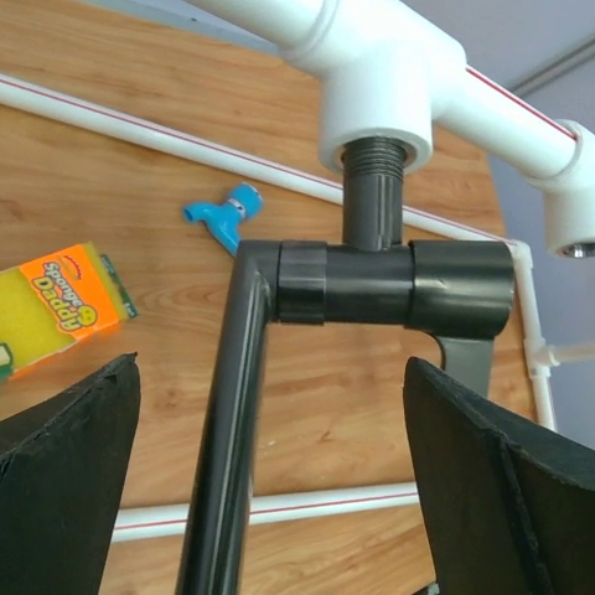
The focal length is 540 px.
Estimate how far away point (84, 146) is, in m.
0.532
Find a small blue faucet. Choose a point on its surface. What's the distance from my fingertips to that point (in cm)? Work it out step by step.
Where the fingertips would meet: at (271, 366), depth ≈ 14.9 cm
Small blue faucet: at (221, 216), depth ≈ 57.9 cm
Forward = object depth - fingertip depth = 57.9 - 14.9 = 43.0 cm
Right of the fingertips ≈ -5.8 cm
Down from the fingertips ≈ -11.1 cm
Total distance = sqrt(forward^2 + right^2 + down^2) = sqrt(43.0^2 + (-5.8)^2 + (-11.1)^2) = 44.8 cm
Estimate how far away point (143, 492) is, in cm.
48.2
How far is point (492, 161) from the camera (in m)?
1.027
